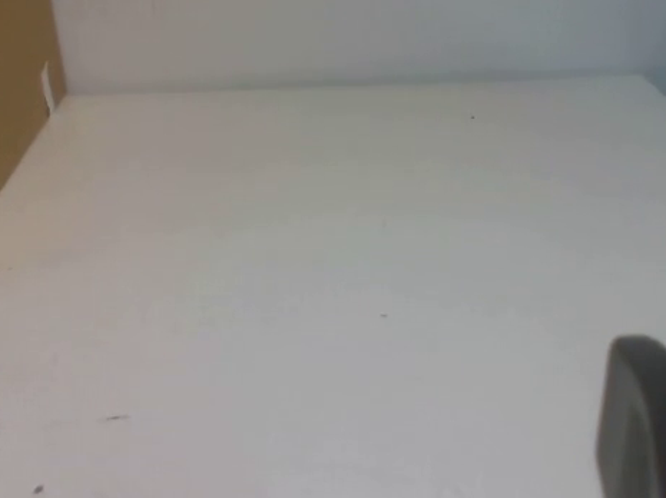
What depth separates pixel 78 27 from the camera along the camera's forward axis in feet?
2.515

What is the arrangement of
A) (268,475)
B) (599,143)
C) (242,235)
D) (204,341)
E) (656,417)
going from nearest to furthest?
1. (656,417)
2. (268,475)
3. (204,341)
4. (242,235)
5. (599,143)

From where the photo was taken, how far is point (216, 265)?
52.0 centimetres

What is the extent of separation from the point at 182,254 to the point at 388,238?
5.09 inches

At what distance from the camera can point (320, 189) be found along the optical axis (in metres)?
0.615

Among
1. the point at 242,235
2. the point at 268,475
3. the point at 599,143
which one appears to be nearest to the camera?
the point at 268,475

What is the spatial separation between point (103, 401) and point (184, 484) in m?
0.071

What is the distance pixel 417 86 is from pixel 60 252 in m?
0.405

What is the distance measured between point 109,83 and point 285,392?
478 millimetres

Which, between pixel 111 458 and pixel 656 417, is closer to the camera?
pixel 656 417

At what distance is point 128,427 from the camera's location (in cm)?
39.2

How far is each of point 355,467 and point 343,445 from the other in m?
0.014

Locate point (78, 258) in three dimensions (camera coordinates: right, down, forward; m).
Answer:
(-0.155, 0.006, 0.528)

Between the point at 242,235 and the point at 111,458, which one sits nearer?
the point at 111,458

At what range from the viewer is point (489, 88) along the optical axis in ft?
2.658

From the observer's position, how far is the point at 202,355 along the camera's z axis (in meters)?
0.439

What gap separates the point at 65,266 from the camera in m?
0.519

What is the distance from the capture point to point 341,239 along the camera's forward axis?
54.7 cm

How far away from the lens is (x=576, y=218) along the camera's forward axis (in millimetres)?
571

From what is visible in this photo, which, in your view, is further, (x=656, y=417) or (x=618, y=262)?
(x=618, y=262)

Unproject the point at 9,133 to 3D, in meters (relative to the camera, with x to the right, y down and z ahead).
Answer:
(-0.236, -0.084, 0.636)

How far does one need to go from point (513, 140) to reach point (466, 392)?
33.2 centimetres

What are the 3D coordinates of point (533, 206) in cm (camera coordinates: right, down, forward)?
(13.6, -2.9, 58.7)
